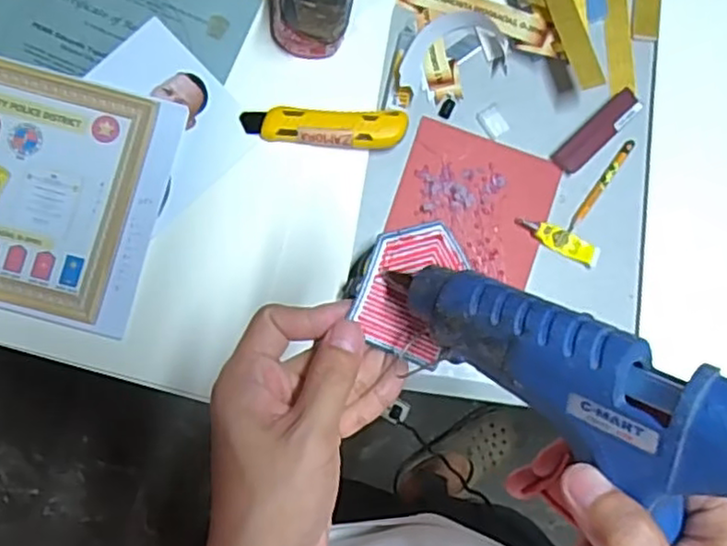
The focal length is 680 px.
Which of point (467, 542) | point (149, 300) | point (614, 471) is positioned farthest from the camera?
point (149, 300)

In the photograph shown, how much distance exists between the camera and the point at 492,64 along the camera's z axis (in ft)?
2.104

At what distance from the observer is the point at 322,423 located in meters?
0.291

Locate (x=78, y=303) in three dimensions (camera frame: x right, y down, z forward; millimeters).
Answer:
(-244, 26, 569)

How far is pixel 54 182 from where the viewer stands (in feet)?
1.909

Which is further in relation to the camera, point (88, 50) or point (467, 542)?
point (88, 50)

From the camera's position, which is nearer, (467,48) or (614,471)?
(614,471)

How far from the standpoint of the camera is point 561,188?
2.078 ft

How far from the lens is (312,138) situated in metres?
0.601

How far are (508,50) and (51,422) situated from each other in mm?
1046

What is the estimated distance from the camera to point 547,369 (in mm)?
261

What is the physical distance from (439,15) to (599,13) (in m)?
0.151

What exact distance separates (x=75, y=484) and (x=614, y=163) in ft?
3.575

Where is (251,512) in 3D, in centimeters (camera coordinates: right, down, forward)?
(-4.7, 10.0, 28.0)

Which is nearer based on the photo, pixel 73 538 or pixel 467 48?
pixel 467 48

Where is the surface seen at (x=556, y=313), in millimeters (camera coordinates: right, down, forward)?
(76, 16, 267)

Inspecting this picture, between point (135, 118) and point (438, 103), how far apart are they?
27.6 centimetres

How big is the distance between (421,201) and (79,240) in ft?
1.000

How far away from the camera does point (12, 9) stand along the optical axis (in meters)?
0.594

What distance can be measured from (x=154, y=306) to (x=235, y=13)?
279 mm

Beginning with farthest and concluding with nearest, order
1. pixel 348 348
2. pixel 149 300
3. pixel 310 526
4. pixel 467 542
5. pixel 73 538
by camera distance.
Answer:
pixel 73 538 > pixel 149 300 > pixel 467 542 > pixel 348 348 > pixel 310 526

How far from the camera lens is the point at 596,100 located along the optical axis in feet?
2.096

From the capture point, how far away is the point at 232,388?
1.004 feet
